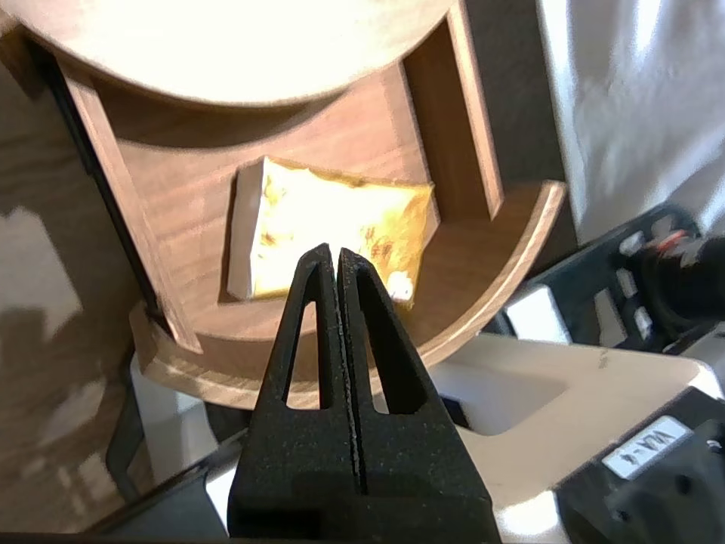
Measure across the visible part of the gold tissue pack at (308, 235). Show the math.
Physical size ≈ 14.6 cm
Edge pixels: (231, 224), (421, 251)
Size in the image = √((421 - 231)² + (251 - 224)²) = 192 px
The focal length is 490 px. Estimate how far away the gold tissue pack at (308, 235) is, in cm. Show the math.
Depth = focal length · physical size / size in the image = 490 · 14.6 / 192 = 37.3 cm
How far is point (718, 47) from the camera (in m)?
0.53
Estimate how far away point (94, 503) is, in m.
0.90
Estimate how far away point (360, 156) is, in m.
0.42
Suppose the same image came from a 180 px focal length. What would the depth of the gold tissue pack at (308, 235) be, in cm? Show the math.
Depth = focal length · physical size / size in the image = 180 · 14.6 / 192 = 13.7 cm
